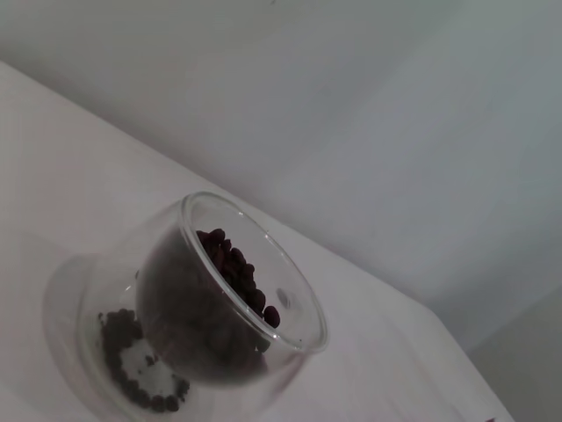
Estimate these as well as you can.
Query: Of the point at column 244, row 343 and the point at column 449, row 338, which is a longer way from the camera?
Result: the point at column 449, row 338
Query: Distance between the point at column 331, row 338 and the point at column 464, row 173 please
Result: about 34.2 cm
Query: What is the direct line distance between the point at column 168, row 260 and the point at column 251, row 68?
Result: about 28.5 cm
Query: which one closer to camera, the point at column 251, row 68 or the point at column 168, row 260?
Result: the point at column 168, row 260
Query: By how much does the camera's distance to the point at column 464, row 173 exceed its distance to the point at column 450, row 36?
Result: about 17.1 cm
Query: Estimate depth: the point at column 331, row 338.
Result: about 47.0 cm
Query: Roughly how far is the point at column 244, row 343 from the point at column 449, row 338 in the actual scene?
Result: about 74.3 cm
